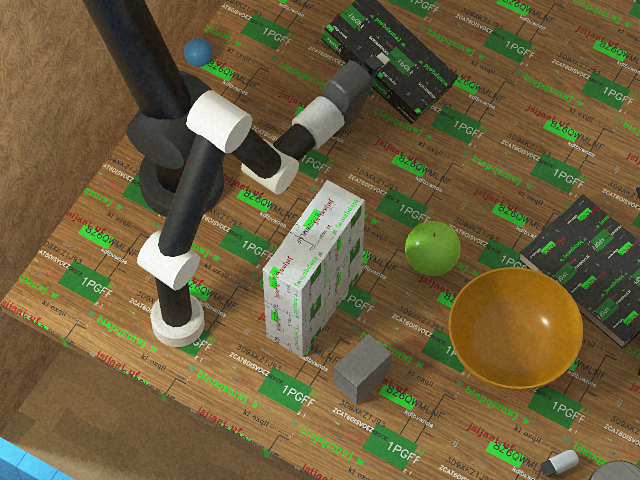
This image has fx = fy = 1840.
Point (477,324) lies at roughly two hundred fifty-three centimetres from the camera.
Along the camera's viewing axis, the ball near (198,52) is two hundred seventy-one centimetres out.
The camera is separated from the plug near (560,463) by two hundred forty-three centimetres.
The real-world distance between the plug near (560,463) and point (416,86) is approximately fifty-seven centimetres.
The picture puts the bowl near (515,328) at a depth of two hundred fifty-three centimetres.
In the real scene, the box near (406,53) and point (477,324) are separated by forty-one centimetres, point to point.
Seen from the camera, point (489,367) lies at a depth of two hundred fifty centimetres.
